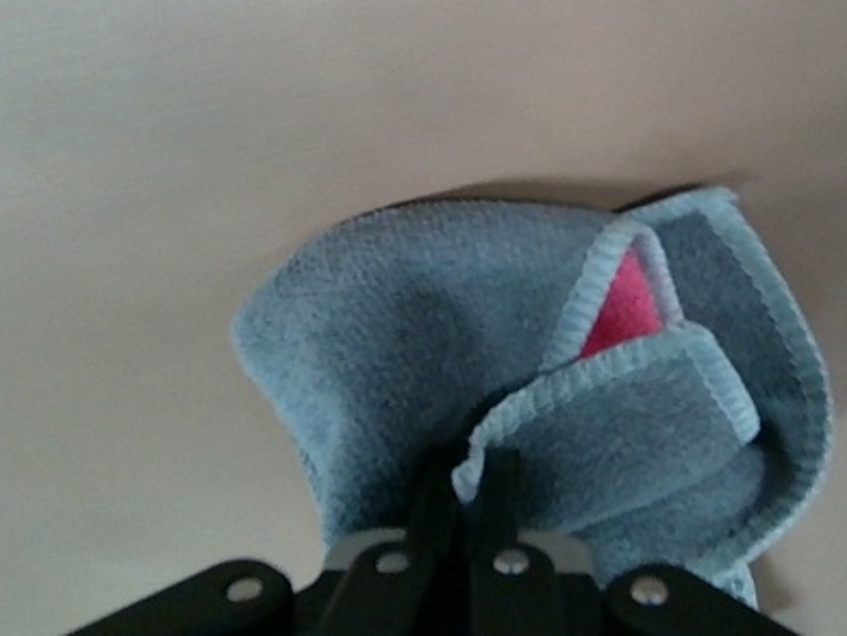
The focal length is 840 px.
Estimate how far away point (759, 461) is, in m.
0.180
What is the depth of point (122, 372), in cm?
21.3
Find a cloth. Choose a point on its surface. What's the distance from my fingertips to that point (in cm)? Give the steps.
Where the fingertips would meet: pixel (477, 500), depth ≈ 16.4 cm
Cloth: pixel (630, 348), depth ≈ 15.4 cm
Ahead = object depth − fingertip depth = 15.4 − 16.4 = -1.0 cm
Right of the fingertips ≈ 2.9 cm
Down from the fingertips ≈ -3.2 cm
Total distance = √(ahead² + right² + down²) = √((-1.0)² + 2.9² + (-3.2)²) = 4.4 cm
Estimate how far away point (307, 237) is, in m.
0.188
